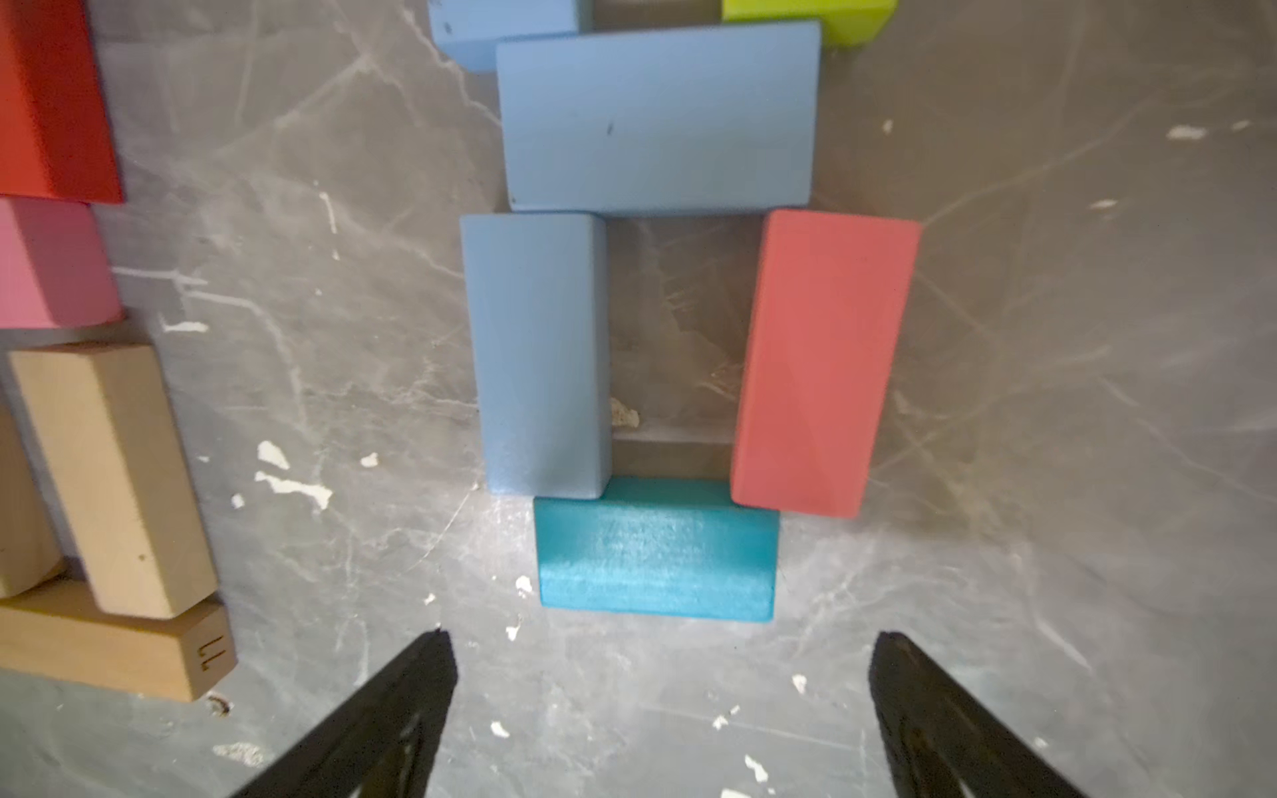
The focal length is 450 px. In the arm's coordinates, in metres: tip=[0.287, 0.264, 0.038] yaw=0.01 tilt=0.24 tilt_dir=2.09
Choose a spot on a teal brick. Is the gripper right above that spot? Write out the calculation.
Teal brick: at (656, 555)
Spot straight below the gripper: (662, 599)
Gap right in the picture ≈ -0.002 m
Gap up in the picture ≈ 0.011 m
Picture right, in the arm's axes = (cos(yaw), sin(yaw)) = (cos(0.01), sin(0.01)) = (1.000, 0.010)
Picture up, in the arm's axes = (-sin(yaw), cos(yaw)) = (-0.010, 1.000)
Move = gap right · picture right + gap up · picture up = -0.002 · (1.000, 0.010) + 0.011 · (-0.010, 1.000) = (-0.002, 0.011) m
New position = tip + move = (0.287, 0.264) + (-0.002, 0.011) = (0.285, 0.275) m
Length of the move = √((-0.002)² + 0.011²) = 0.011 m
Lined up (within 0.02 m)? 0.011 < 0.02, so yes
